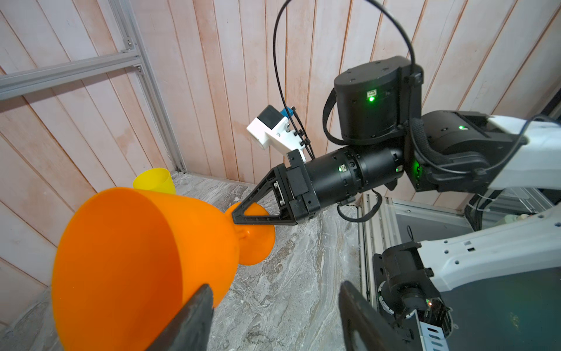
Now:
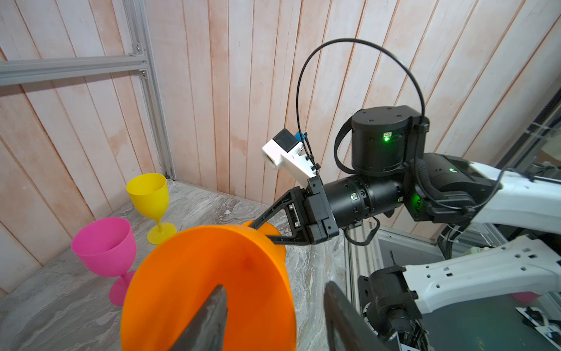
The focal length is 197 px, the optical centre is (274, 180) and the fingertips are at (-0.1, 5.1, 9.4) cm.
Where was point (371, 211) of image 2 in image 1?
[365, 184]
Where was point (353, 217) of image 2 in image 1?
[344, 191]
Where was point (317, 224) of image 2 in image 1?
[296, 200]
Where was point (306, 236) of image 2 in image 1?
[291, 213]
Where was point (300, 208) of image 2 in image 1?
[284, 185]
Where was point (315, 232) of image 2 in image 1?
[295, 208]
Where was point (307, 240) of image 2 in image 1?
[292, 218]
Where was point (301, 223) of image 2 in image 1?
[285, 200]
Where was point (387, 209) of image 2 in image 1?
[386, 180]
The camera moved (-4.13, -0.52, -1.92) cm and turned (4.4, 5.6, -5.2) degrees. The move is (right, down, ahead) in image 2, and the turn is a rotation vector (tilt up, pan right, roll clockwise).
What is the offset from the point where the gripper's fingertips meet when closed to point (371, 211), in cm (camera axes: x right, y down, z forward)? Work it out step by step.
Same point in image 1: (365, 184)
Lens distortion: small
With the camera's turn undone = (365, 184) rotated by (-4.4, -5.6, 5.2) degrees = (342, 206)
Shift in x = 342 - 371 = -29 px
Pixels from centre = 342 - 274 = 68 px
Depth = (focal length * move right - pixels from centre * move ahead) / shift = (197 * (-4.13) - 68 * (-1.92)) / (-29) = (-813.61 - (-130.56)) / (-29) = -683.05 / (-29) = 23.6 cm
Right of the camera ≈ 11.7 cm
Down from the camera ≈ 3.4 cm
From the fingertips = (right, down, depth) - fingertips = (11.7, 3.4, 23.6) - (-0.1, 5.1, 9.4) = (11.8, -1.7, 14.2) cm
Between the fingers? no
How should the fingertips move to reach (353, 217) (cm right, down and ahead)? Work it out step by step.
Same point in image 1: (344, 191)
Lens distortion: small
With the camera's turn undone = (344, 191) rotated by (-4.4, -5.6, 5.2) degrees = (322, 211)
Shift in x = 322 - 353 = -31 px
Pixels from centre = 322 - 274 = 48 px
Depth = (focal length * move right - pixels from centre * move ahead) / shift = (197 * (-4.13) - 48 * (-1.92)) / (-31) = (-813.61 - (-92.16)) / (-31) = -721.45 / (-31) = 23.3 cm
Right of the camera ≈ 9.3 cm
Down from the camera ≈ 4.0 cm
From the fingertips = (right, down, depth) - fingertips = (9.3, 4.0, 23.3) - (-0.1, 5.1, 9.4) = (9.4, -1.1, 13.9) cm
Between the fingers? no
